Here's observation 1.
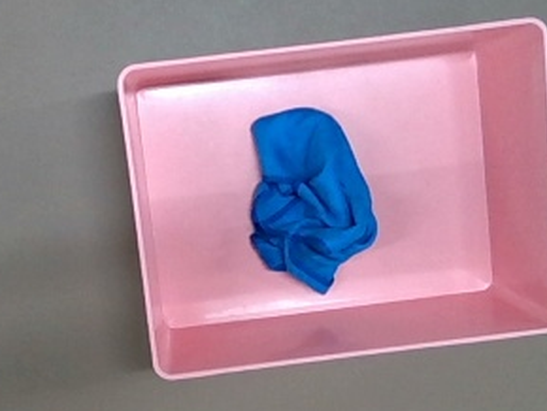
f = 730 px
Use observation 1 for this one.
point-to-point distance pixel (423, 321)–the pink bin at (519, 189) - 5.2 inches
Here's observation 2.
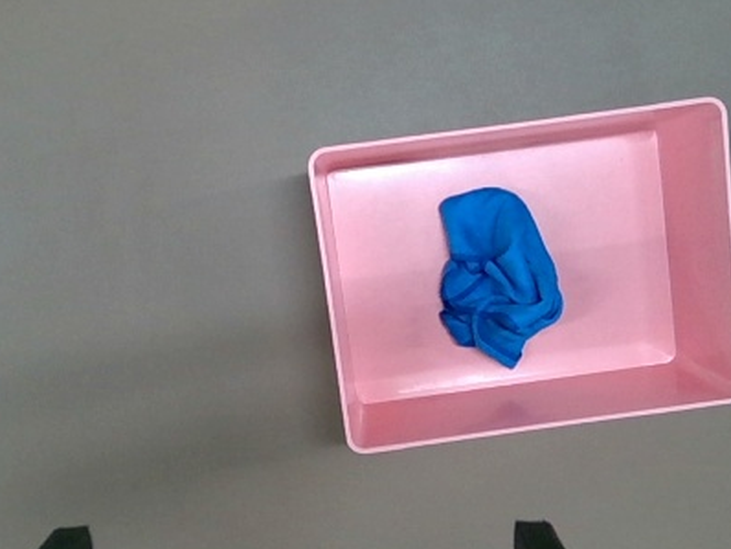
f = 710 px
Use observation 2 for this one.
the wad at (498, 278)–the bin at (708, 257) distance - 6.7 inches
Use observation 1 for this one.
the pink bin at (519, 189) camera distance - 24.8 inches
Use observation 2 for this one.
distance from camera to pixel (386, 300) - 25.5 inches
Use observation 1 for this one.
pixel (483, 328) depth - 24.1 inches
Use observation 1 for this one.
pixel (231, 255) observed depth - 25.7 inches
